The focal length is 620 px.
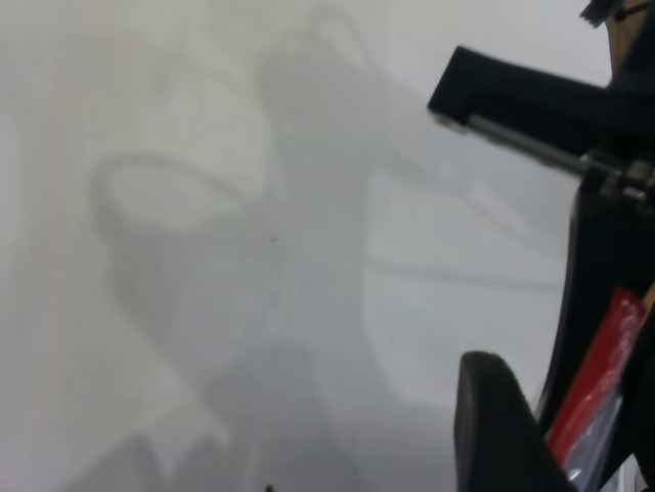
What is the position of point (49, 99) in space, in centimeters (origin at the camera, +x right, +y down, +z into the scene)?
(-12.1, -6.5, 26.9)

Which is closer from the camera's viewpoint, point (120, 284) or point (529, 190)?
point (120, 284)

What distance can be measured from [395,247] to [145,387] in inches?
6.41

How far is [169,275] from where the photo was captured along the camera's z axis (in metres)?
0.27

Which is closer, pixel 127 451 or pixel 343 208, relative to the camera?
pixel 127 451

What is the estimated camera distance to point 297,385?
0.29 meters

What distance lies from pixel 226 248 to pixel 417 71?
207mm

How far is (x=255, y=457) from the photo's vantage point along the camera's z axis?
26.1 centimetres

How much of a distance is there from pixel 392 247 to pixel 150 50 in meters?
0.16

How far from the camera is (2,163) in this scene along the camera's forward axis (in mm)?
247

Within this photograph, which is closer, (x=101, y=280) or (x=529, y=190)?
(x=101, y=280)

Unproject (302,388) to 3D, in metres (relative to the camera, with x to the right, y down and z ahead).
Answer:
(-0.015, 0.062, 0.287)

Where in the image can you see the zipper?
(604, 369)

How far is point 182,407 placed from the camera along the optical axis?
252mm

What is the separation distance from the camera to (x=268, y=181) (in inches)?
12.63

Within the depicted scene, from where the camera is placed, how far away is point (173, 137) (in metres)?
0.30

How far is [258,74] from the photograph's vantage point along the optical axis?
344 mm

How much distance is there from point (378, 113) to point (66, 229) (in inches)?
8.10
